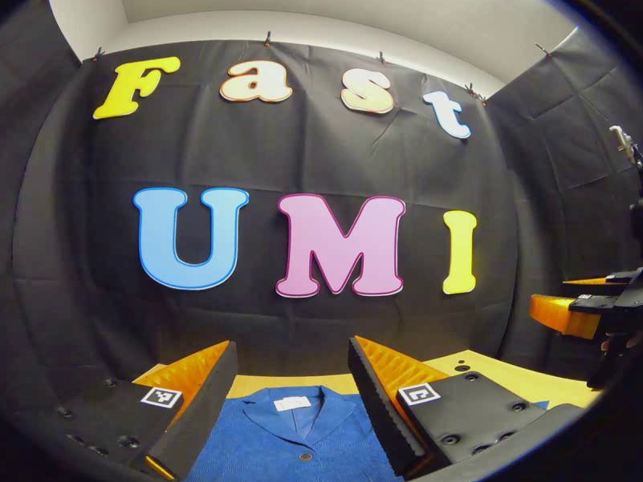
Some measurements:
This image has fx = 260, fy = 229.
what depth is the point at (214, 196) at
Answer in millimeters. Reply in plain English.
The point at (214, 196) has a depth from the camera of 648 mm.
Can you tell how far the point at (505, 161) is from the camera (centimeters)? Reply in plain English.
The camera is separated from the point at (505, 161) by 83.6 cm.
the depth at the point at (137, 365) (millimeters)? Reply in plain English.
Measured from the camera, the point at (137, 365) is 609 mm away.
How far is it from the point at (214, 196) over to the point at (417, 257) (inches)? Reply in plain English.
In the real scene, the point at (214, 196) and the point at (417, 257) are separated by 24.3 in, point to point.
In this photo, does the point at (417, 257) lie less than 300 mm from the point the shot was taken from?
no
